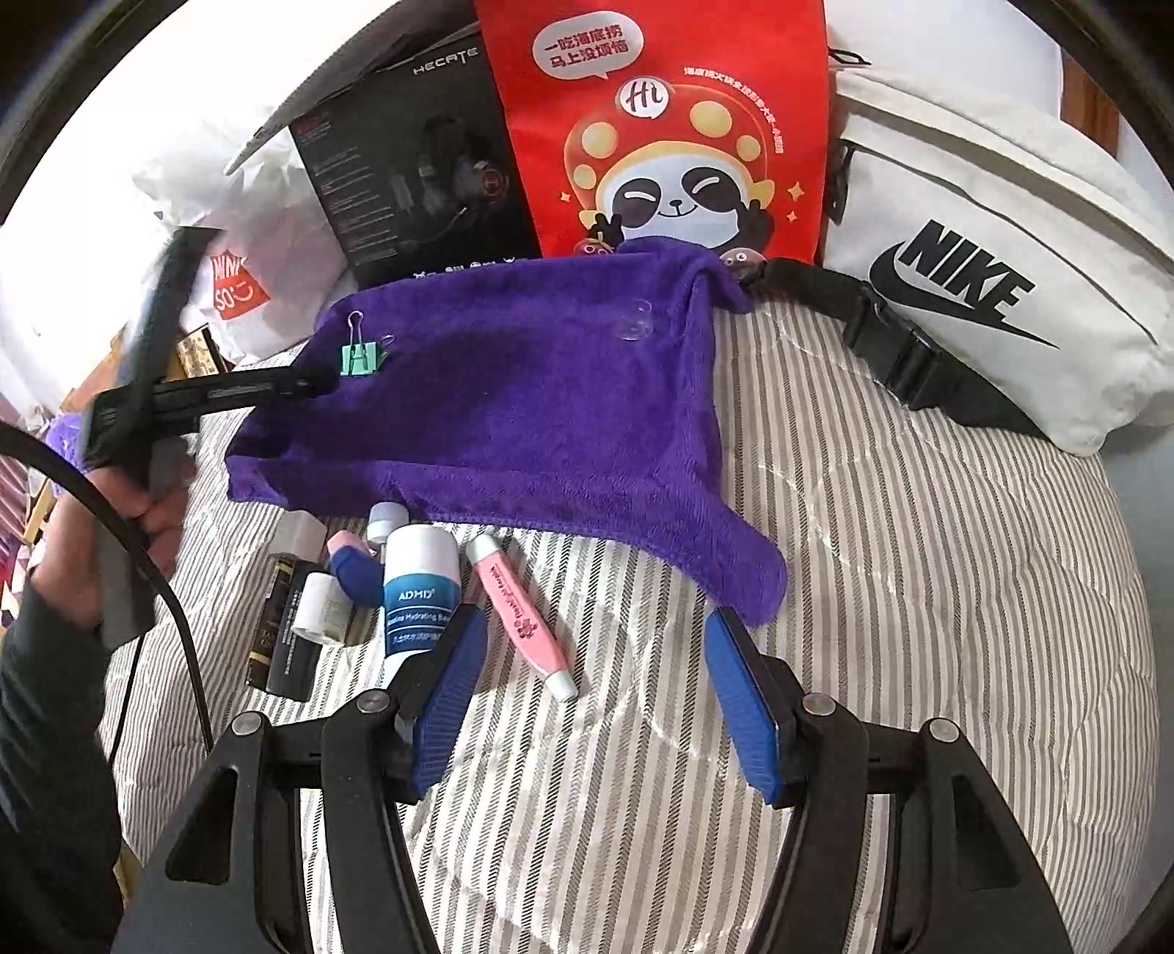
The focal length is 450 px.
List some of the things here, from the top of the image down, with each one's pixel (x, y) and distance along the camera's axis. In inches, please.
- black headphone box: [411, 166]; 11.0 in
- purple towel: [569, 395]; 10.4 in
- small white bottle: [384, 519]; 8.4 in
- white and blue bottle: [422, 591]; 6.9 in
- small white bottle: [323, 613]; 7.3 in
- pink tube: [526, 629]; 7.1 in
- black tube: [263, 643]; 7.3 in
- black tube: [292, 671]; 7.3 in

